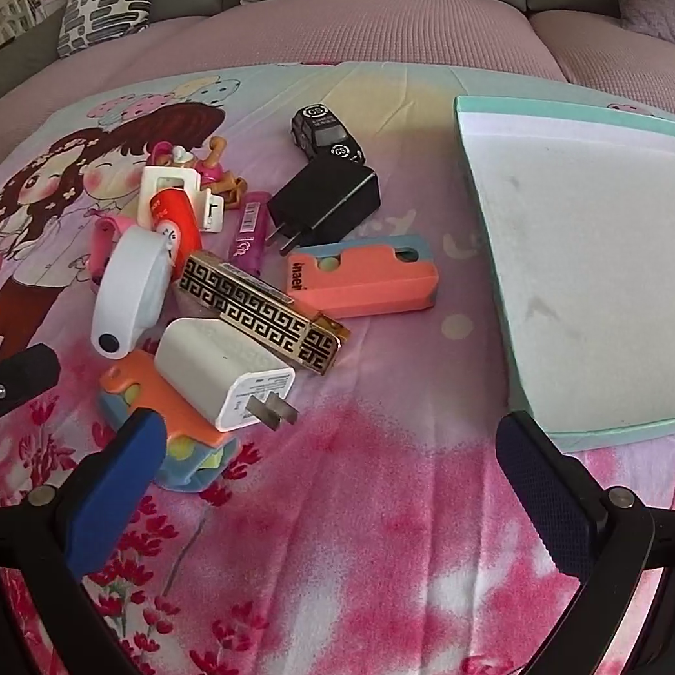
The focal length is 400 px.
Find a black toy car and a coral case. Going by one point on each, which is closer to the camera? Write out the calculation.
Black toy car: at (326, 134), depth ≈ 24.5 cm
Coral case: at (360, 279), depth ≈ 17.7 cm
Compare the depths: 17.7 < 24.5
Closer to the camera: coral case
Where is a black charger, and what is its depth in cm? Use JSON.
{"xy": [328, 202], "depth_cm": 20.3}
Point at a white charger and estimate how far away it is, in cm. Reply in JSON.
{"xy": [224, 373], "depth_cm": 13.5}
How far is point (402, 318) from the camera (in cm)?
18.3
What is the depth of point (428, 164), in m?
0.248
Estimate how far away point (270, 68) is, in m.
0.392
